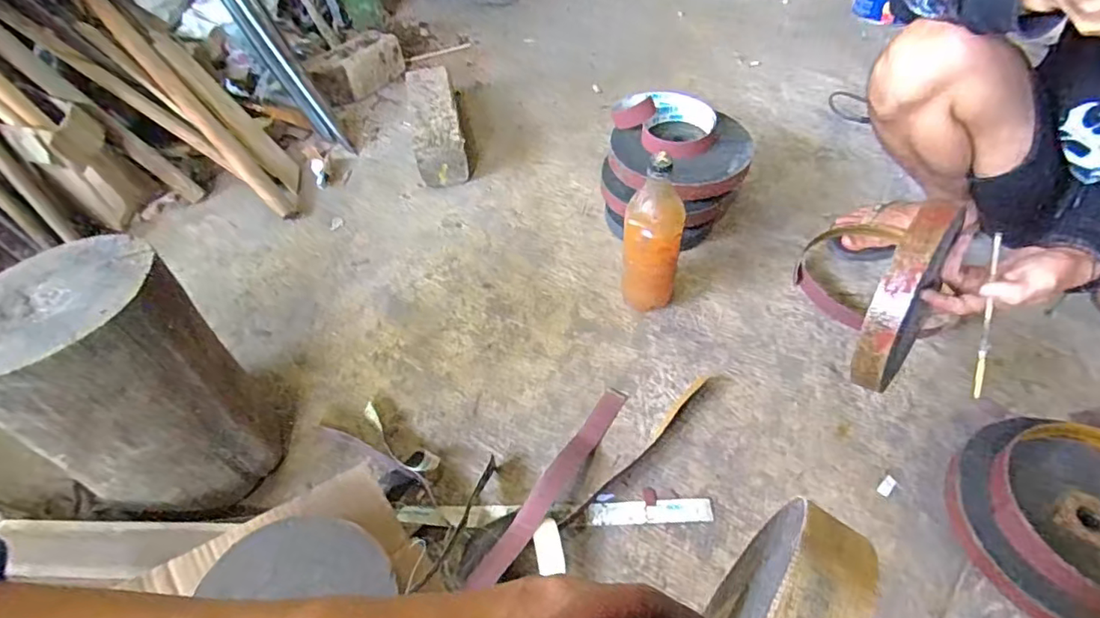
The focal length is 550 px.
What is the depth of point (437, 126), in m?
1.116
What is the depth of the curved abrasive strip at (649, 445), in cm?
72.1
